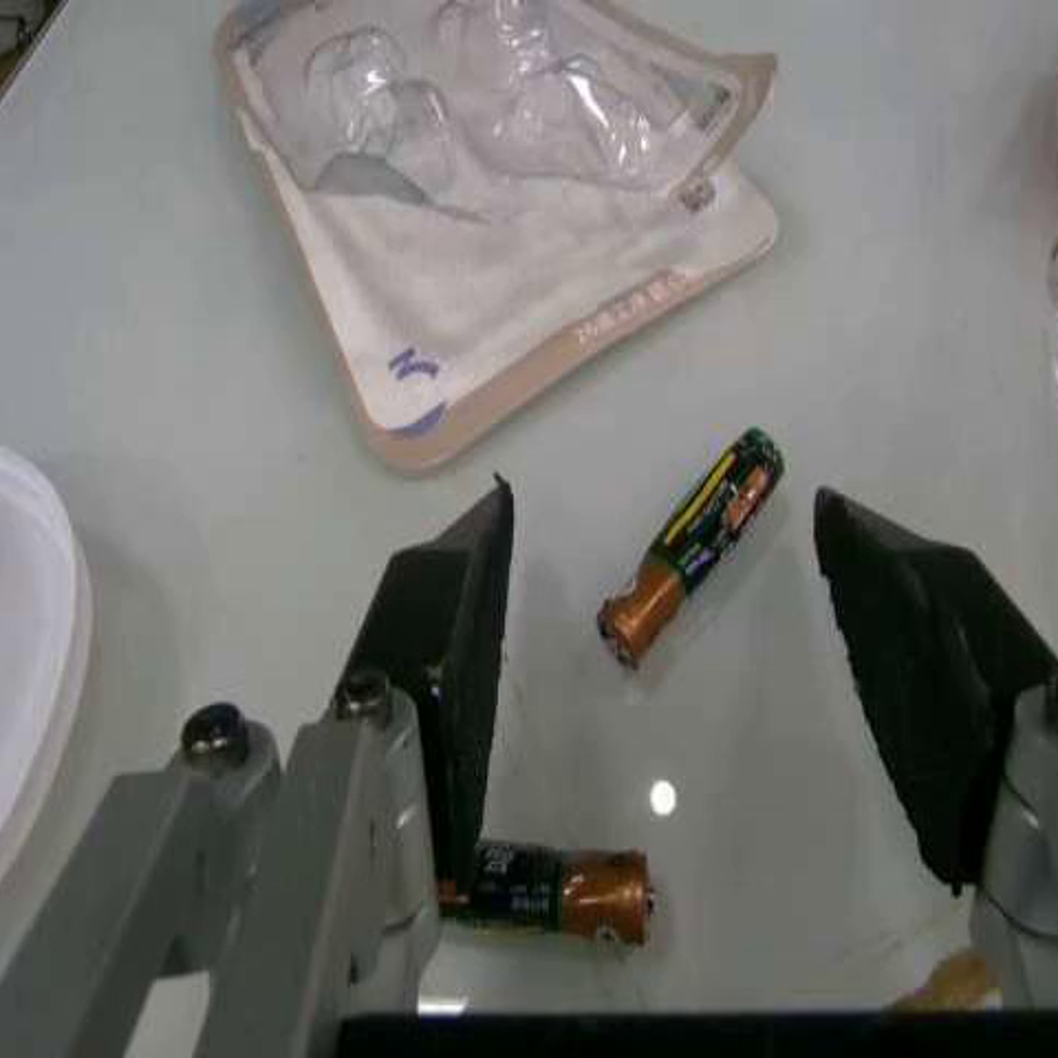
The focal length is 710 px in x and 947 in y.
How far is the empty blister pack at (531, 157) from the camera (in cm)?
16.7
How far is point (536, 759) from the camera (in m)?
0.12
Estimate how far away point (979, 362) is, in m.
0.15
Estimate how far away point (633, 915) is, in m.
0.10
